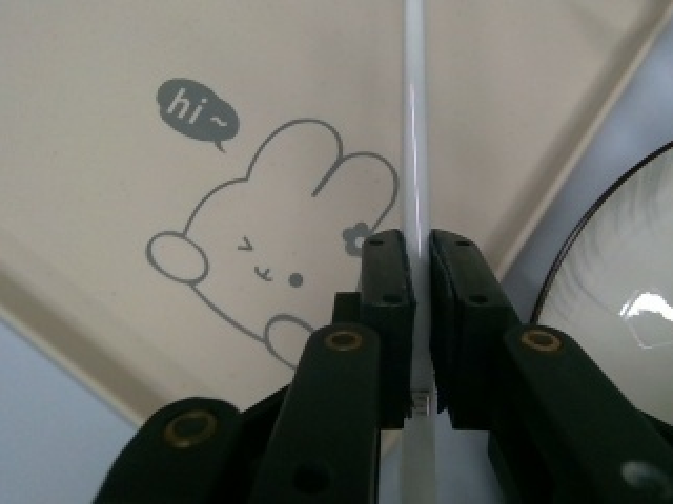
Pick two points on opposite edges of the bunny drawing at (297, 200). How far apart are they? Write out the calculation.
Actual span ≈ 6.9 cm
Opposite edges: (216, 312), (342, 141)
Span in the image = √((342 - 216)² + (312 - 141)²) = 212 px
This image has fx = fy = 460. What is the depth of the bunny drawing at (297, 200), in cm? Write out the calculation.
Distance from the camera = focal length × actual span / span in the image = 460 × 6.9 / 212 = 15.0 cm
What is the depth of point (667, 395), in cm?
13.9
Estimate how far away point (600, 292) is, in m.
0.14
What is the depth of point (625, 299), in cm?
14.1
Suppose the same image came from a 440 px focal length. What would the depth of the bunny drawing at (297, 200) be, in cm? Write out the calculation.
Distance from the camera = focal length × actual span / span in the image = 440 × 6.9 / 212 = 14.3 cm
